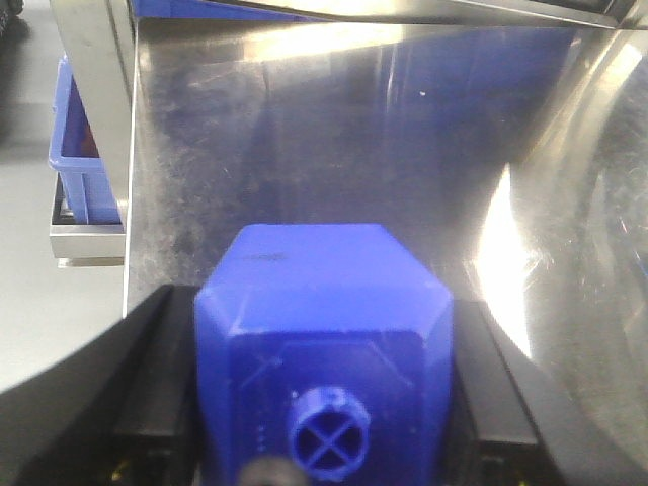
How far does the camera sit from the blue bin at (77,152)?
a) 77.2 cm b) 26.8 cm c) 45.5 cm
a
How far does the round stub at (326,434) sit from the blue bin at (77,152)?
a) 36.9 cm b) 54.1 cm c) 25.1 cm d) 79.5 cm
d
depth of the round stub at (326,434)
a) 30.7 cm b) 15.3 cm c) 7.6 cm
c
